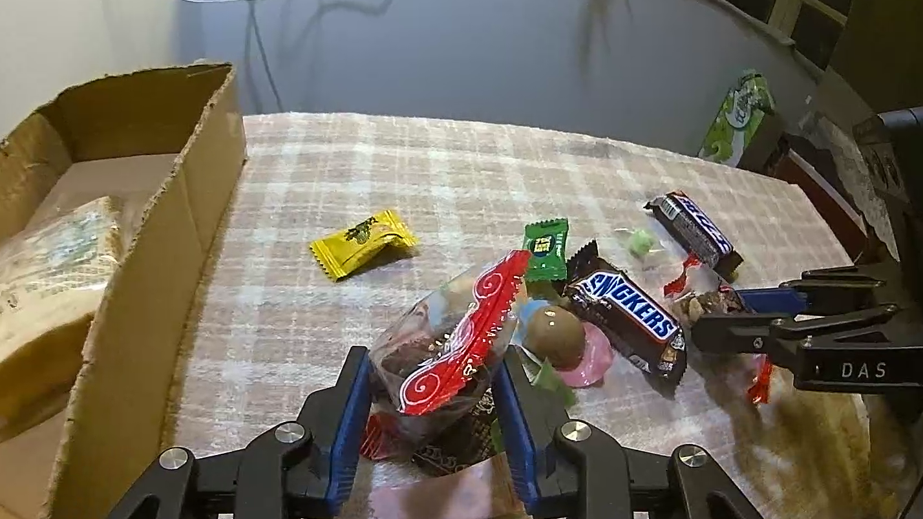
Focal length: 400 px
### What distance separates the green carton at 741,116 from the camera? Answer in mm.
680 mm.

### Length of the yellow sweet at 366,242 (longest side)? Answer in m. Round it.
0.05 m.

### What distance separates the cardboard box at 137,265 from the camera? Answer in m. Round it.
0.10 m.

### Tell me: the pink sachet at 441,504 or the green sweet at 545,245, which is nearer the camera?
The pink sachet.

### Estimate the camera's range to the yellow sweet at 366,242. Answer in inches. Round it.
7 in.

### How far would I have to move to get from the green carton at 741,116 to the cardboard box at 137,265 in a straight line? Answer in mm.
1052 mm.

